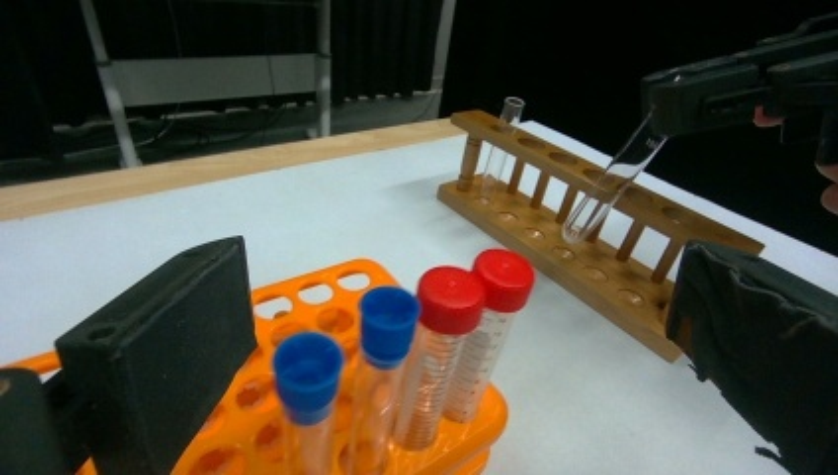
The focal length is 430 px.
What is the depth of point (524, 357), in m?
0.27
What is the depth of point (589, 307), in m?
0.32
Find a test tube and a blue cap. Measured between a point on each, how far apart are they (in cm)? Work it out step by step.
Test tube: at (451, 293), depth ≈ 12.6 cm
Blue cap: at (309, 353), depth ≈ 10.3 cm
Difference across the image ≈ 3.8 cm
Depth difference = 12.6 − 10.3 = 2.3 cm
Straight-line distance = √(difference across the image² + depth difference²) = √(3.8² + 2.3²) = 4.4 cm
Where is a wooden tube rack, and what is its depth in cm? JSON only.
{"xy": [623, 287], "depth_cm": 31.8}
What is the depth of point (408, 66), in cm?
251.1
